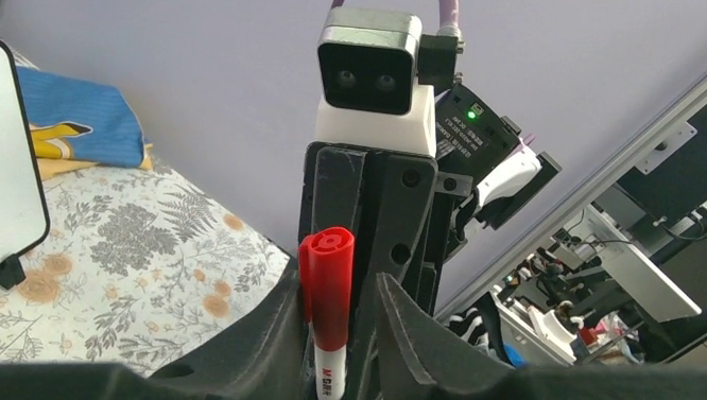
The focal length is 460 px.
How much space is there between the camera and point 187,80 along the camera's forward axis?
0.82 metres

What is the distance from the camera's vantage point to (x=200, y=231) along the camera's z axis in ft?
2.42

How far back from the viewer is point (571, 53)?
2.438 feet

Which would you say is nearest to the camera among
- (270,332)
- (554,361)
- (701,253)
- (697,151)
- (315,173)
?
(270,332)

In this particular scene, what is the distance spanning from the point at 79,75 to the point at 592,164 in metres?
0.94

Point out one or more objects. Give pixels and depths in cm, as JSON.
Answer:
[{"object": "red cap", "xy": [326, 270], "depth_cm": 11.8}]

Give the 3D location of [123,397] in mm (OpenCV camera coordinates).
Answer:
(-17, 14, 32)

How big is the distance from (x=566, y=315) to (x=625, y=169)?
793mm

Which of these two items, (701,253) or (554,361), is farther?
(701,253)

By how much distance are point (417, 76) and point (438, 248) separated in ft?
0.27

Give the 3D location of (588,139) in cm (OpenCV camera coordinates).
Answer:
(40.1, -10.3, 78.5)

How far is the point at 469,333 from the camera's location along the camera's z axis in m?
0.91

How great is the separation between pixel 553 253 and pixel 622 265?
17.5cm

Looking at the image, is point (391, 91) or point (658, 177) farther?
point (658, 177)

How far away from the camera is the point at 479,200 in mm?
383

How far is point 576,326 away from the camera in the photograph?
144.3 cm

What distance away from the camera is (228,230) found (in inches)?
31.14

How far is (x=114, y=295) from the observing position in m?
0.54
